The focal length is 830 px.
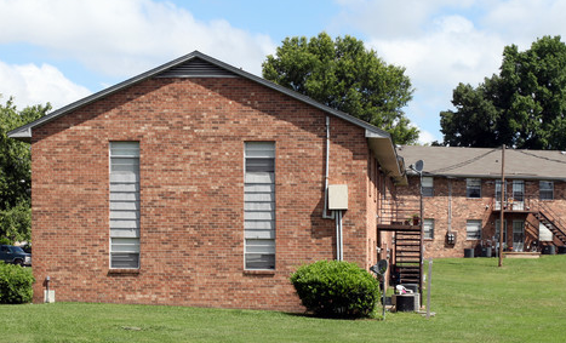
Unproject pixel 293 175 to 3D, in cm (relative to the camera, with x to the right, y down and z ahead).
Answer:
(33, 11, 2478)

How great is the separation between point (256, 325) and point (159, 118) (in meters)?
7.95

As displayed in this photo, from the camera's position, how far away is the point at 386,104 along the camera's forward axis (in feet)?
233

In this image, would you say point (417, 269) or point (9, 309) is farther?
point (417, 269)

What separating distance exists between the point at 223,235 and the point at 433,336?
25.3 ft

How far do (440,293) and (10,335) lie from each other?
2056 cm

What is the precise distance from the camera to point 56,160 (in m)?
25.5

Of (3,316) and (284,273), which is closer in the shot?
(3,316)

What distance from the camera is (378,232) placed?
34179 millimetres

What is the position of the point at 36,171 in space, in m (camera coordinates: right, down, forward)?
(-7.45, 0.00, 25.58)

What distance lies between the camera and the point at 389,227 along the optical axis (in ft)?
104

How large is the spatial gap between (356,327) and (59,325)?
7.03 m

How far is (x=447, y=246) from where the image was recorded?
182 ft

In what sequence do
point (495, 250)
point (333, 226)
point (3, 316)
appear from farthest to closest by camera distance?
point (495, 250) → point (333, 226) → point (3, 316)

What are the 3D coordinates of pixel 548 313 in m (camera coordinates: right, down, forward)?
(9.38, 5.02, 28.91)

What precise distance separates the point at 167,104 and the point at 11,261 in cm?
3641

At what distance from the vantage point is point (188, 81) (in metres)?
25.1

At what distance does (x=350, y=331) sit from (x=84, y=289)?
9430mm

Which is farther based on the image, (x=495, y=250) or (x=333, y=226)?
(x=495, y=250)

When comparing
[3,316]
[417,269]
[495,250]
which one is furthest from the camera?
[495,250]

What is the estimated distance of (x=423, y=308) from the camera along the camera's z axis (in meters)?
28.2

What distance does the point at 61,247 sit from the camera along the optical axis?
25408 mm

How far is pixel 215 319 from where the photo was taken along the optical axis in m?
21.3
